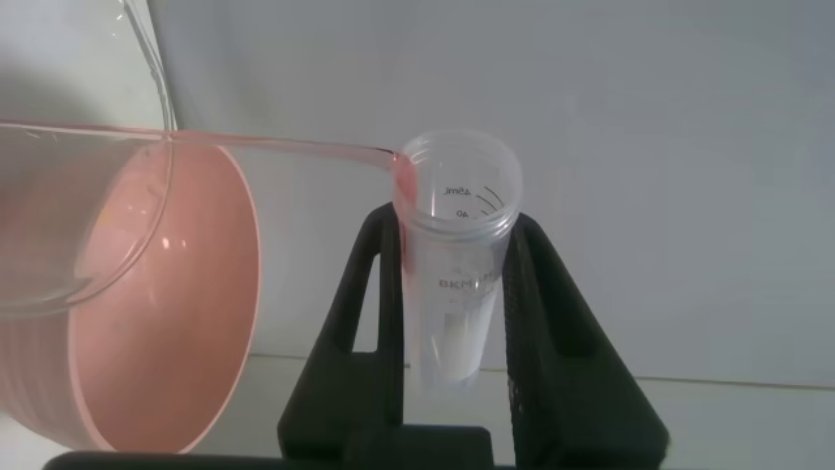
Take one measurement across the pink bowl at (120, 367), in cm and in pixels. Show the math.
Physical size ≈ 14.0 cm
Opposite edges: (43, 435), (256, 225)
Size in the image = √((256 − 43)² + (435 − 225)²) = 299 px
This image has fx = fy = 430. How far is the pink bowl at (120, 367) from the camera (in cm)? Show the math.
Depth = focal length × physical size ÷ size in the image = 430 × 14.0 ÷ 299 = 20.1 cm
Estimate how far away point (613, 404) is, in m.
0.069
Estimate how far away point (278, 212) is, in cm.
32.7
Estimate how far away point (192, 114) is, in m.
0.291
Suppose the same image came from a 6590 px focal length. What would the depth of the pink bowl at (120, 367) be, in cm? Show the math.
Depth = focal length × physical size ÷ size in the image = 6590 × 14.0 ÷ 299 = 308.6 cm
